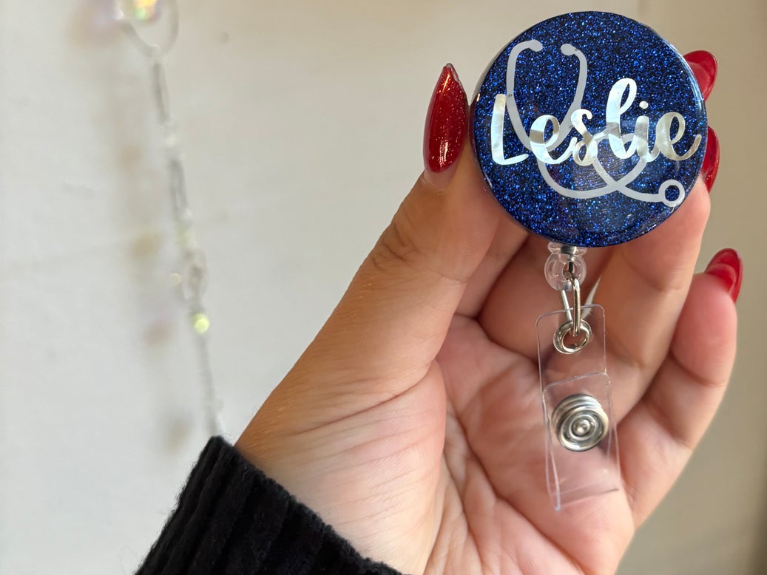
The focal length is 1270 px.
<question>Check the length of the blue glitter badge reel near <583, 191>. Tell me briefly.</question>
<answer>Lengthwise, the blue glitter badge reel near <583, 191> comes in at around 8.2 centimetres.</answer>
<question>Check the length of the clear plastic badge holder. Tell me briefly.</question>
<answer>Lengthwise, the clear plastic badge holder comes in at around 3.7 centimetres.</answer>
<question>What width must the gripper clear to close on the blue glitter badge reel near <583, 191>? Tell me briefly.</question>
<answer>The real width of the blue glitter badge reel near <583, 191> is roughly 3.2 centimetres.</answer>
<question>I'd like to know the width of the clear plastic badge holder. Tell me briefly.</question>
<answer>The estimated width of the clear plastic badge holder is 1.4 centimetres.</answer>
